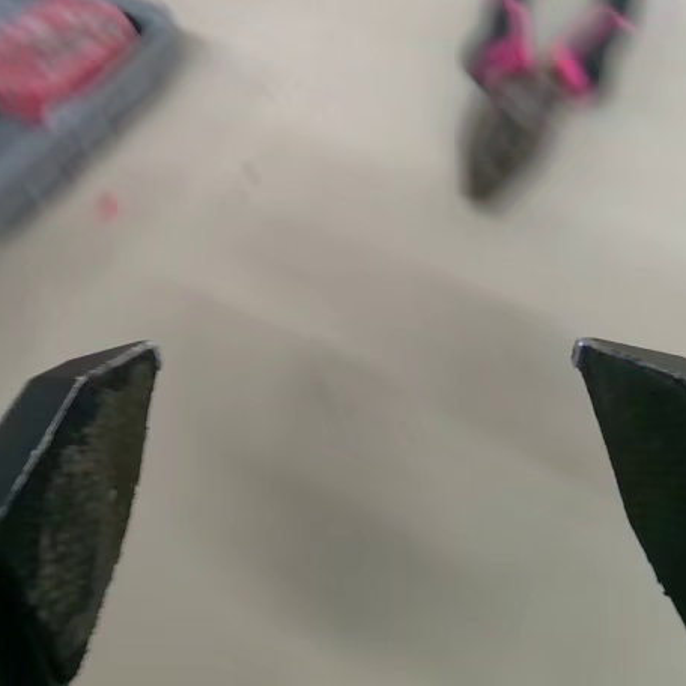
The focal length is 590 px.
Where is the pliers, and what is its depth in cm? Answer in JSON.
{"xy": [525, 88], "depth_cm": 19.3}
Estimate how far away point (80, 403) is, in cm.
6.9
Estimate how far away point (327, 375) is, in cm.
15.5
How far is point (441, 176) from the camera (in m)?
0.191
